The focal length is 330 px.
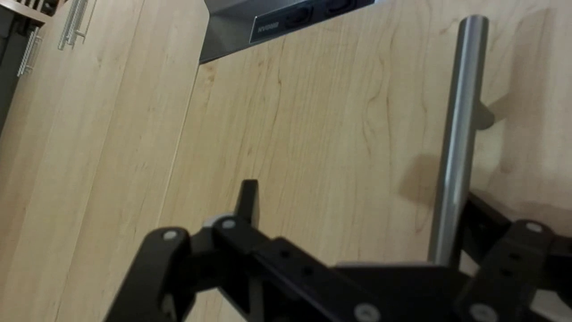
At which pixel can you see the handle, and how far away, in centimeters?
(460, 134), 13.7 centimeters

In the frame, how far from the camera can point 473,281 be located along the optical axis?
79 mm

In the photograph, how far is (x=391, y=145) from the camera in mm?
222

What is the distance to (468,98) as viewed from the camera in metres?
0.137

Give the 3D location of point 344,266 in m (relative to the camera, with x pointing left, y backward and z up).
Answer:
(-0.017, -0.098, -0.032)

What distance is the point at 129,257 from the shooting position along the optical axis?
1.391 feet

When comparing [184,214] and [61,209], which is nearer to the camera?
[184,214]

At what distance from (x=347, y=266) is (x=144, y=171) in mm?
417

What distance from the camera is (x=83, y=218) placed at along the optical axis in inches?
22.17

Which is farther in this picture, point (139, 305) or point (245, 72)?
point (245, 72)

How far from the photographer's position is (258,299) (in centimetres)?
9.7

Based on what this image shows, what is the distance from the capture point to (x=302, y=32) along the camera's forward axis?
30.7 cm

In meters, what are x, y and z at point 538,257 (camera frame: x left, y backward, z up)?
(-0.070, -0.091, -0.027)

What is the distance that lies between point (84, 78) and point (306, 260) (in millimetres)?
857

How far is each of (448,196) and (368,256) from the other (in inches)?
3.58

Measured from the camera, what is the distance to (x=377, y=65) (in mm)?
246

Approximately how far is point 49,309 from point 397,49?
686 mm

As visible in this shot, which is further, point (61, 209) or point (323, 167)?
point (61, 209)
